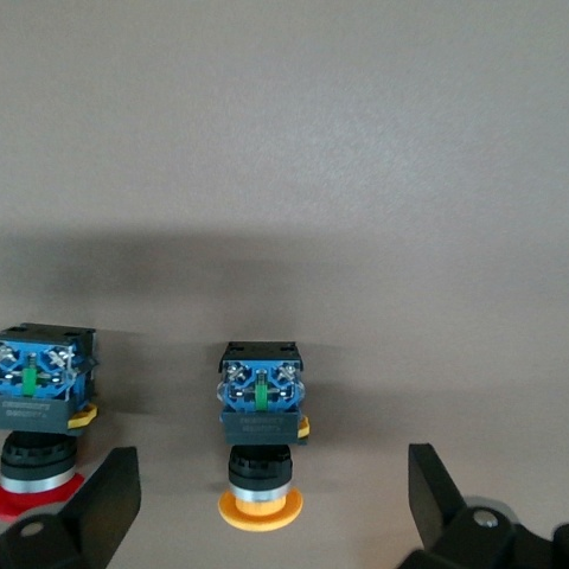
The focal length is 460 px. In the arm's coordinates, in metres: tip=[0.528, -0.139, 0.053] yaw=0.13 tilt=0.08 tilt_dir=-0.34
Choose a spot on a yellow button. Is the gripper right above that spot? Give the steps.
Yellow button: pixel (262, 440)
Where the gripper would land: (272, 414)
Offset right in the picture: about -0.005 m
Offset up in the picture: about -0.012 m
Picture right, in the arm's axes = (cos(yaw), sin(yaw)) = (cos(0.13), sin(0.13)) = (0.992, 0.130)
Picture up, in the arm's axes = (-sin(yaw), cos(yaw)) = (-0.130, 0.992)
Move = offset right * picture right + offset up * picture up = -0.005 * (0.992, 0.130) + (-0.012) * (-0.130, 0.992) = (-0.003, -0.013) m
Target = tip + move = (0.528, -0.139) + (-0.003, -0.013) = (0.525, -0.152) m
Length of the move = sqrt((-0.003)^2 + (-0.013)^2) = 0.013 m
Lined up (within 0.02 m)? 0.013 < 0.02, so yes
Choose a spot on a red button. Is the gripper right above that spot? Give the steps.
Red button: pixel (34, 428)
Where the gripper would land: (272, 414)
Offset right in the picture: about -0.098 m
Offset up in the picture: about -0.001 m
Picture right, in the arm's axes = (cos(yaw), sin(yaw)) = (cos(0.13), sin(0.13)) = (0.992, 0.130)
Picture up, in the arm's axes = (-sin(yaw), cos(yaw)) = (-0.130, 0.992)
Move = offset right * picture right + offset up * picture up = -0.098 * (0.992, 0.130) + (-0.001) * (-0.130, 0.992) = (-0.097, -0.014) m
Target = tip + move = (0.528, -0.139) + (-0.097, -0.014) = (0.431, -0.153) m
Length of the move = sqrt((-0.097)^2 + (-0.014)^2) = 0.098 m
Lined up (within 0.02 m)? 0.098 >= 0.02, so no
